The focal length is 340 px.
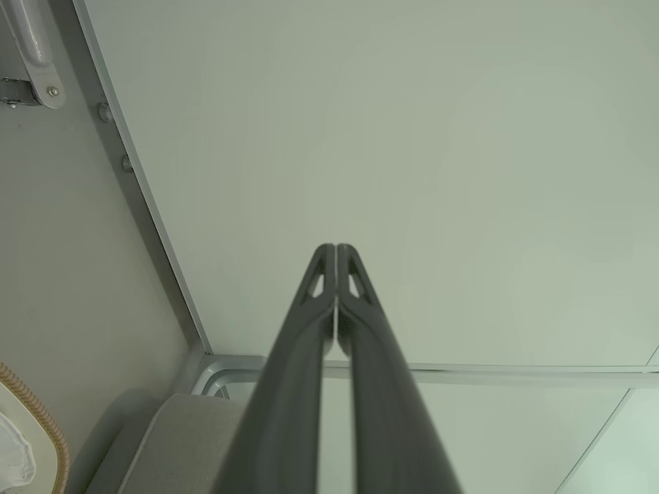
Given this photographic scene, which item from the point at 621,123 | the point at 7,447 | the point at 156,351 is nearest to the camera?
the point at 7,447

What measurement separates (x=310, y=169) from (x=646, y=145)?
21.00 inches

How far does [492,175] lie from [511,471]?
1.04 metres

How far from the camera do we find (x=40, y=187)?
0.49m

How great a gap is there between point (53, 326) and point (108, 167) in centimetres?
30.7

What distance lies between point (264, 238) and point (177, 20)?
1.295 ft

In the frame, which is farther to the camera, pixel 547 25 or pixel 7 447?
pixel 547 25

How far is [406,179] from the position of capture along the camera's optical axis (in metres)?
0.58

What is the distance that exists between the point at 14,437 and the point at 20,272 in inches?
8.97

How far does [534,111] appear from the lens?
0.49m

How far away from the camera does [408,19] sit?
45.1cm

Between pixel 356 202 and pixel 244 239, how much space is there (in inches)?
9.75

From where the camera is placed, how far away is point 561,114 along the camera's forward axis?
0.49 metres

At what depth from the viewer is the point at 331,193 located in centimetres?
61.4

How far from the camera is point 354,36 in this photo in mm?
471

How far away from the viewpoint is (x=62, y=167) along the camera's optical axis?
1.757 ft

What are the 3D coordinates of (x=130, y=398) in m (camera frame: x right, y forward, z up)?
(-0.417, 0.694, -0.319)

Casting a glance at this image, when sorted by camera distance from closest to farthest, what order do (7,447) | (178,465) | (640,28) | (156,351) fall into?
1. (7,447)
2. (640,28)
3. (178,465)
4. (156,351)

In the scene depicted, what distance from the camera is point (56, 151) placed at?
523mm

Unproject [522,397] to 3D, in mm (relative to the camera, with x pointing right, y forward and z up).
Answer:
(506, 883, -396)

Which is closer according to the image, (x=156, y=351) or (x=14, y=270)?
(x=14, y=270)

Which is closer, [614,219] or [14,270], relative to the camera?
[14,270]

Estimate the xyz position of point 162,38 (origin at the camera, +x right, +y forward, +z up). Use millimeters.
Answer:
(-258, 494, 323)
